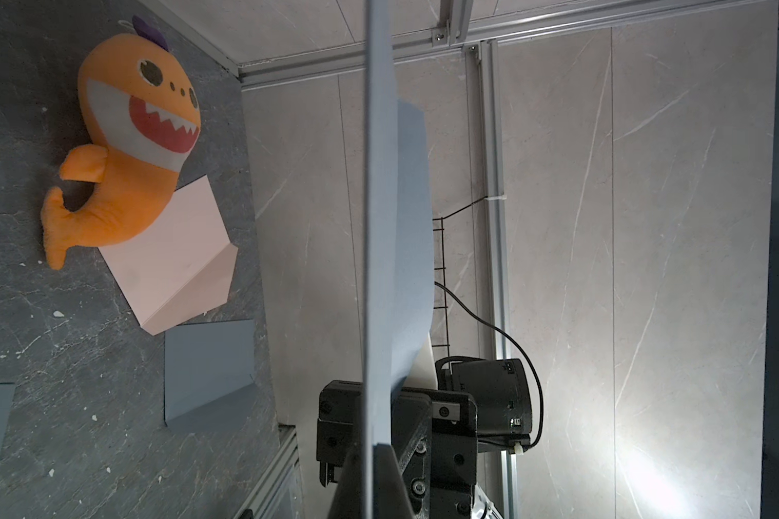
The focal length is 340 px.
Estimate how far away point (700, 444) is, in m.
0.66
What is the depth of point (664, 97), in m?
0.61
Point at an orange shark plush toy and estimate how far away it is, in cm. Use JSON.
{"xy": [139, 105], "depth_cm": 32.9}
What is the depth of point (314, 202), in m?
0.75
